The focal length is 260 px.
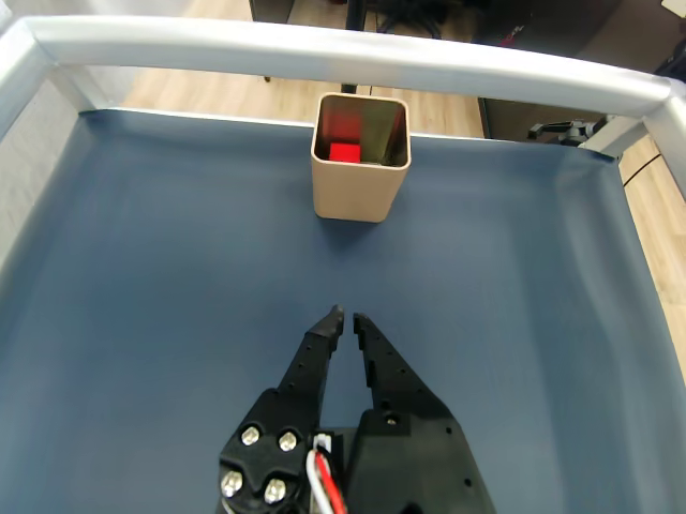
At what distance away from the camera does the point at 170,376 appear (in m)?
0.213

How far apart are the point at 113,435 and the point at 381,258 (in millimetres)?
262

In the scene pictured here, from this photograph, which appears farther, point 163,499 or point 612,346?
point 612,346

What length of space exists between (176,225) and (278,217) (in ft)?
0.357

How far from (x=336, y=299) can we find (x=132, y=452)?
18.9 cm

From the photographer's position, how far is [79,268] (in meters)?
0.255

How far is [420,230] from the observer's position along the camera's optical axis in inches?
11.71

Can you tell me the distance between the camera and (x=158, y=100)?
1.281 metres

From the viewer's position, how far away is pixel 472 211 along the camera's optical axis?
1.028 feet

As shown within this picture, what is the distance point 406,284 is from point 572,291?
0.170m

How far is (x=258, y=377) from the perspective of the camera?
217 millimetres

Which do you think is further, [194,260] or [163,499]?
[194,260]

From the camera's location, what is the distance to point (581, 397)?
218 millimetres

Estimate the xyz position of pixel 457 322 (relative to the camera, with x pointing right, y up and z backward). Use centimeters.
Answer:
(11.4, -6.2, -24.7)

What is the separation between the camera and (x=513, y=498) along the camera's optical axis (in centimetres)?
18.5

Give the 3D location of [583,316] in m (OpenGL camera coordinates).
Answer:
(0.241, -0.058, -0.255)

